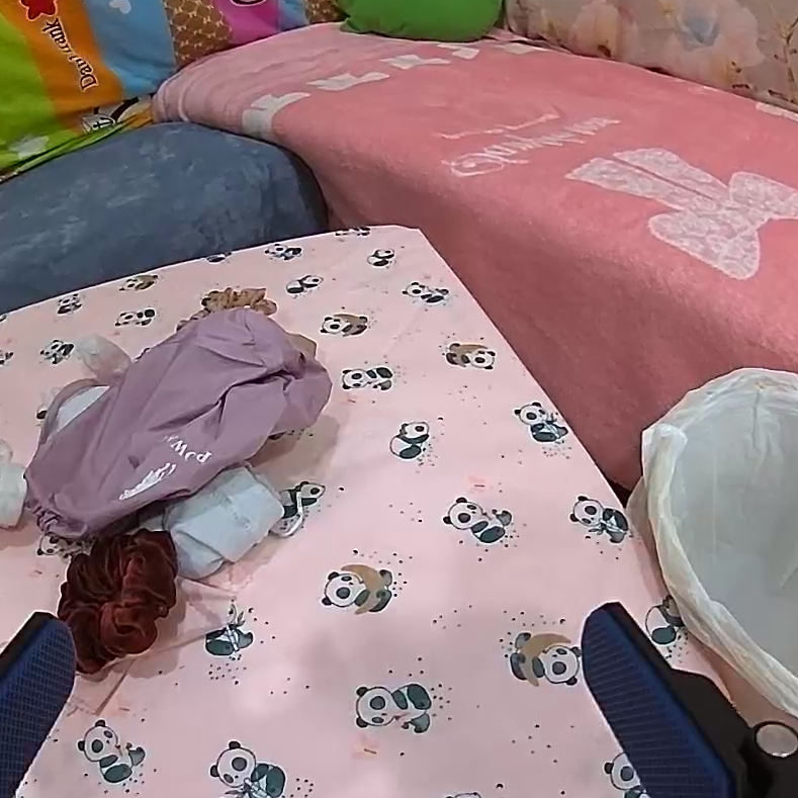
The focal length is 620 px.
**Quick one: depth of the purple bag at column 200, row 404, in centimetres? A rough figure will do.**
33 cm

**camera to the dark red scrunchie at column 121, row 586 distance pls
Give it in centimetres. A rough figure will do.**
29 cm

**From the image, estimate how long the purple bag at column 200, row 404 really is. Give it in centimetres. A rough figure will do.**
17 cm

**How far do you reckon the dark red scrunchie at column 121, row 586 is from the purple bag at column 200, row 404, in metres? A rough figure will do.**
0.10 m

